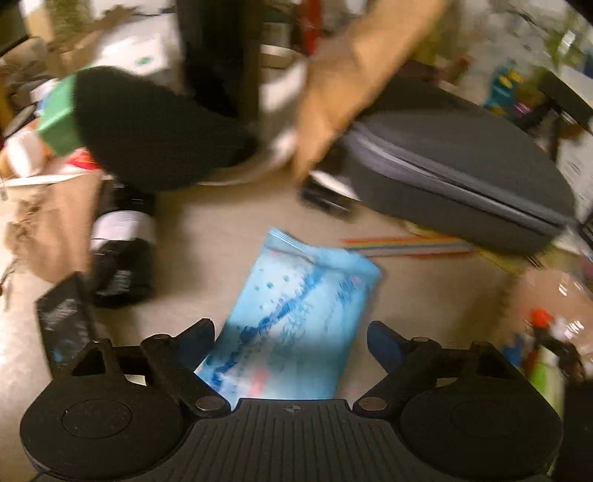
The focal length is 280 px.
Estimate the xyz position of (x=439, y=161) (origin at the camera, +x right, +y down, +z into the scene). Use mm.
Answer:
(79, -52, 130)

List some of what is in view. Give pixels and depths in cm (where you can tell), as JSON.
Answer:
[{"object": "white band", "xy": [123, 226]}, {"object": "small black box", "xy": [63, 315], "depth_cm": 11.8}, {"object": "grey zip case", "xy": [463, 178], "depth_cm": 12.9}]

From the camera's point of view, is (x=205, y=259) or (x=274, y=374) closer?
(x=274, y=374)

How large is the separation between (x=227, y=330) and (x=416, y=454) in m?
0.133

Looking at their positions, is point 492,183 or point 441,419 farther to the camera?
point 492,183

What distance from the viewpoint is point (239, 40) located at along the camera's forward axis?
13.0 cm

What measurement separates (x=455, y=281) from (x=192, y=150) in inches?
7.95

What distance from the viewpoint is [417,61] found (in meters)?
0.232

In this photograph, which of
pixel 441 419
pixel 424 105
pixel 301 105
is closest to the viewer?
pixel 441 419

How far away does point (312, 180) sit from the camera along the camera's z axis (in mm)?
196

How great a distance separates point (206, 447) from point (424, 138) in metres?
0.162

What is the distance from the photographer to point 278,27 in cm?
40.8

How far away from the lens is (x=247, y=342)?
0.499ft

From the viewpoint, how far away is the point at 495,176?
0.413 ft

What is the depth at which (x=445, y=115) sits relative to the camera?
14.7 centimetres

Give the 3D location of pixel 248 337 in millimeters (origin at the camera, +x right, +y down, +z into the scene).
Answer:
(-25, 46, 153)

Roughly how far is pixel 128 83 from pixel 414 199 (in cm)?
19.2

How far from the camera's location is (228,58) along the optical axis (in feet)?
0.454
